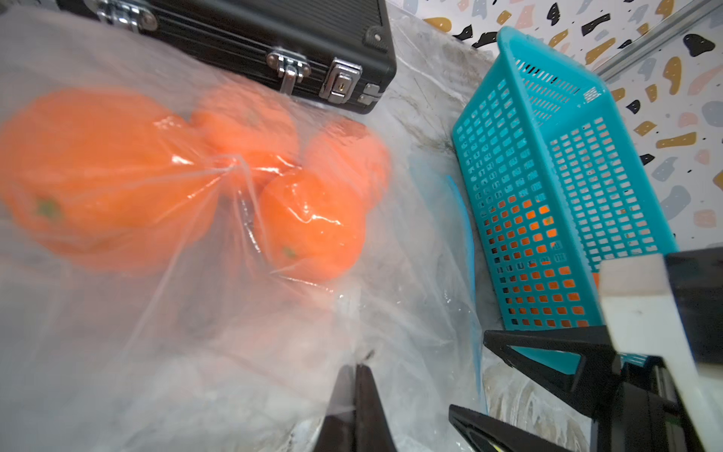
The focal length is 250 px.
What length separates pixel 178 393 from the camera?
15.0 cm

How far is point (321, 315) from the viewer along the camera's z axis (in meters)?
0.198

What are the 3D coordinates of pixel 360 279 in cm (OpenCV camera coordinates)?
(0.3, 3.6, 22.2)

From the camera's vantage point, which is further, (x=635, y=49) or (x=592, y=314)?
(x=635, y=49)

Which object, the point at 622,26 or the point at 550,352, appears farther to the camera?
the point at 622,26

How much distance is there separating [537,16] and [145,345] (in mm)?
680

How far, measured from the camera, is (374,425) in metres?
0.066

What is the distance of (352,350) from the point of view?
203mm

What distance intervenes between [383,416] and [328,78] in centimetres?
22.2

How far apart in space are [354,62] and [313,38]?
0.118 ft

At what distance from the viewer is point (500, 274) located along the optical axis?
0.926 feet

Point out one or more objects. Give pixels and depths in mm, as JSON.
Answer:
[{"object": "zip-top bag", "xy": [175, 332], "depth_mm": 156}, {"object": "black case", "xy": [273, 34], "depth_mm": 180}, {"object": "bagged oranges", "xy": [313, 226], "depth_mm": 164}, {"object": "teal basket", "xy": [547, 175], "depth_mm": 222}]

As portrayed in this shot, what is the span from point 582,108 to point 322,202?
1.467 feet

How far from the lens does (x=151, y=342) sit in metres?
0.150

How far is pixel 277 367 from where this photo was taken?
0.576 feet

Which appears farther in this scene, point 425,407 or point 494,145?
point 494,145

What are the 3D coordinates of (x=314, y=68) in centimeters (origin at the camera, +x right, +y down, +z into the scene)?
(-3.5, -12.7, 20.6)

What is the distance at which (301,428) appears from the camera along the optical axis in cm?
17.3
